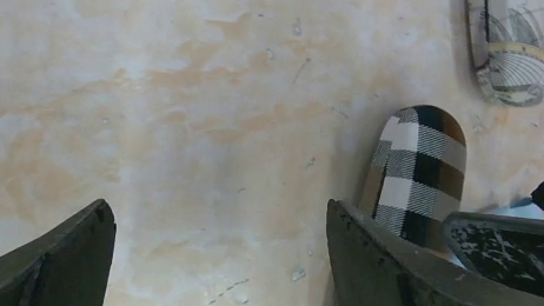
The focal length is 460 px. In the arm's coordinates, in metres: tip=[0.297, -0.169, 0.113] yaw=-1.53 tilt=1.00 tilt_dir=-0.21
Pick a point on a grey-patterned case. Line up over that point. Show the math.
Grey-patterned case: at (513, 17)
Spot straight below the gripper: (156, 205)
Offset right in the image ≈ 0.218 m
Offset up in the image ≈ 0.115 m
Image right, in the arm's axes = (cos(yaw), sin(yaw)) = (cos(-1.53), sin(-1.53)) = (0.041, -0.999)
Image up, in the arm's axes = (-sin(yaw), cos(yaw)) = (0.999, 0.041)
Move = offset right · image right + offset up · image up = 0.218 · (0.041, -0.999) + 0.115 · (0.999, 0.041) = (0.124, -0.213) m
New position = tip + move = (0.297, -0.169) + (0.124, -0.213) = (0.421, -0.382) m
Distance to move = √(0.124² + (-0.213)²) = 0.246 m
Lined up before moving (within 0.02 m)? 0.246 ≥ 0.02, so no
